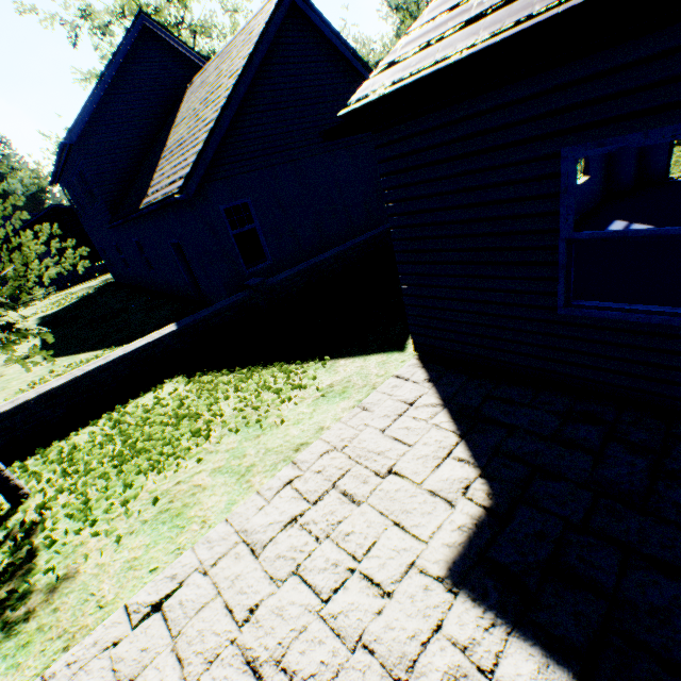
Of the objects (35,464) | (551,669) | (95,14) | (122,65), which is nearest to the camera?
(551,669)

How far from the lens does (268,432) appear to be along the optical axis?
4.74 m

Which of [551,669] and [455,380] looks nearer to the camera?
[551,669]

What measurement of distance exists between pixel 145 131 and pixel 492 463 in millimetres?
20544

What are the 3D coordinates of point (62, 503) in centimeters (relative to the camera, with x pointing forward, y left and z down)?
(445, 363, 213)

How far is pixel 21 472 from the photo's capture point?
17.3 feet

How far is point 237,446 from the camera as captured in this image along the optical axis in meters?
4.65

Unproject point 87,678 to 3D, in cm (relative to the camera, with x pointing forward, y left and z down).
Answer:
(264, 196, 262)

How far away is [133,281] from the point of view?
20.1 m

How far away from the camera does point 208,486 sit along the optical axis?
13.5ft

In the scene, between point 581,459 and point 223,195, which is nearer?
point 581,459

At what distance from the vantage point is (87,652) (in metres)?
2.81

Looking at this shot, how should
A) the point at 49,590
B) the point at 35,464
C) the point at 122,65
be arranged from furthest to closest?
the point at 122,65 → the point at 35,464 → the point at 49,590

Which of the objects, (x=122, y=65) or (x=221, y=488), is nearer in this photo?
(x=221, y=488)

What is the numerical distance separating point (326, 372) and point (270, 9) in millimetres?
10699

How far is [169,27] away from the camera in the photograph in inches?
1067

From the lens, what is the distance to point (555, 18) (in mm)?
2438

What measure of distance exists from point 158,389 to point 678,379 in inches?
305

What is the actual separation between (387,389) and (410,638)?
2.88 meters

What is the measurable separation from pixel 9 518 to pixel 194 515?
295cm

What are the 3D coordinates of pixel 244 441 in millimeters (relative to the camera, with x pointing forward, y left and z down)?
(4715, 1333, 1392)

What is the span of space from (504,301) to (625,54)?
2249mm

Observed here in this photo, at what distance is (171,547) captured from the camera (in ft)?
11.5
